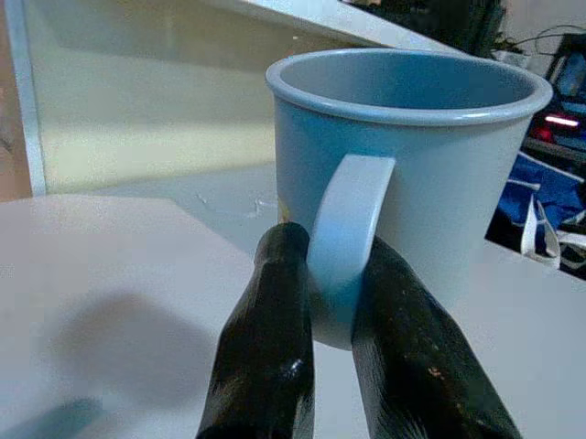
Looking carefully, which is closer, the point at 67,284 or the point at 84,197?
the point at 67,284

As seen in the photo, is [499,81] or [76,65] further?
[76,65]

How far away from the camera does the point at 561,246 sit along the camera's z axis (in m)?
0.617

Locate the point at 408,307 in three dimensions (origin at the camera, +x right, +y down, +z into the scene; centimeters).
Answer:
(2.0, 1.6, 6.4)

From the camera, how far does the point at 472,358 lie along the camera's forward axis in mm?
61

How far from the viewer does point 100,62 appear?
1.533ft

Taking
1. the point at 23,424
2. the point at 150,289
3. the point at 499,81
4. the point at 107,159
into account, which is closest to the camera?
the point at 499,81

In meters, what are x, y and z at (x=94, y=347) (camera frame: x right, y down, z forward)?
(-0.140, 0.094, 0.261)

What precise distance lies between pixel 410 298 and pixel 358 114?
4.1cm

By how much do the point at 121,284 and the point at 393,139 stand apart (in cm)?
31.0

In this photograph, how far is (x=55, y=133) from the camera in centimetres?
46.2

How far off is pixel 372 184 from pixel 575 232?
84.3 cm

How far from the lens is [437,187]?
0.093 meters

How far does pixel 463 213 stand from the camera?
0.341 ft

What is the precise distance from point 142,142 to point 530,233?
24.74 inches

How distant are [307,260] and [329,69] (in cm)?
9.3

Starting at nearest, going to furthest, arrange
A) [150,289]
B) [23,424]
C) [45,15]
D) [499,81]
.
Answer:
[499,81] < [23,424] < [150,289] < [45,15]

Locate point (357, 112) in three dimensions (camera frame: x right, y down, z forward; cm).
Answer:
(1.4, -2.3, 8.2)

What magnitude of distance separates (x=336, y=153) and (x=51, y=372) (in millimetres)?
251

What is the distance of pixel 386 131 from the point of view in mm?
83

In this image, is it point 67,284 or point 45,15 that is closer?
point 67,284

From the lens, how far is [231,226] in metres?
0.466

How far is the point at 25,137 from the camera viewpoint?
0.438 metres
